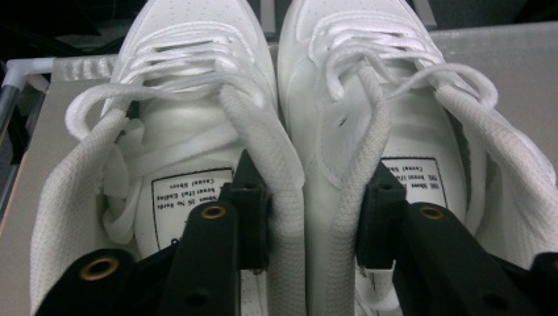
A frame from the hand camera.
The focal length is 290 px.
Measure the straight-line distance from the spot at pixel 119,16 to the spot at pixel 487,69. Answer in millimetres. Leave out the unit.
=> 1476
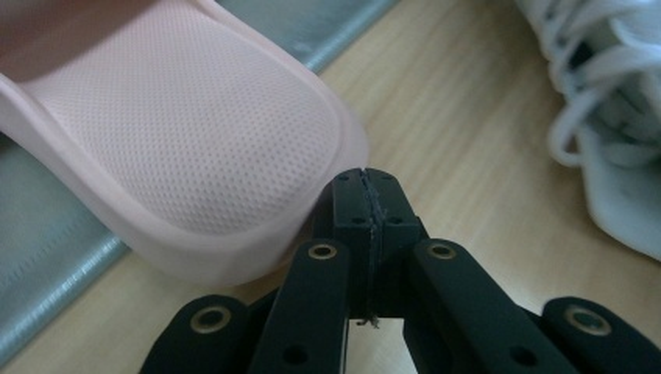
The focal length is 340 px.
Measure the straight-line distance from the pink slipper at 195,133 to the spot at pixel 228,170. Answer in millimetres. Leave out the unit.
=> 17
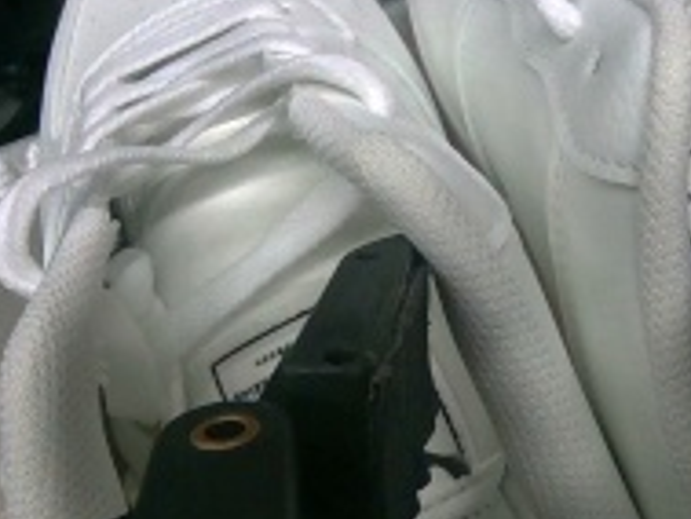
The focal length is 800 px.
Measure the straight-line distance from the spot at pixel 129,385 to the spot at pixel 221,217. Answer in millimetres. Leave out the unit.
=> 36
